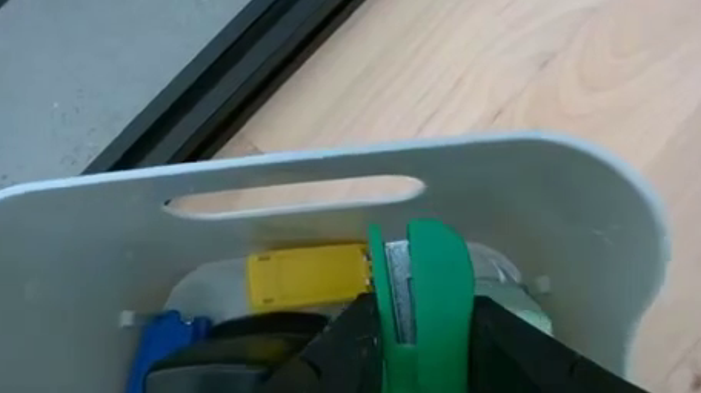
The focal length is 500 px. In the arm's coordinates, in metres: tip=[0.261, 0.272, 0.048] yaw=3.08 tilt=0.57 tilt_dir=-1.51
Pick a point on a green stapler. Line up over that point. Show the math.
Green stapler: pixel (418, 310)
Spot straight below the gripper: (418, 310)
Offset right in the image: about 0.000 m
Offset up in the image: about -0.001 m
Image right, in the arm's axes = (cos(yaw), sin(yaw)) = (cos(3.08), sin(3.08)) = (-0.998, 0.062)
Image up, in the arm's axes = (-sin(yaw), cos(yaw)) = (-0.062, -0.998)
Move = offset right * image right + offset up * image up = 0.000 * (-0.998, 0.062) + (-0.001) * (-0.062, -0.998) = (0.000, 0.001) m
Target = tip + move = (0.261, 0.272) + (0.000, 0.001) = (0.261, 0.273) m
Distance to move = sqrt(0.000^2 + 0.001^2) = 0.001 m
Lined up before the move (within 0.02 m)? 0.001 < 0.02, so yes
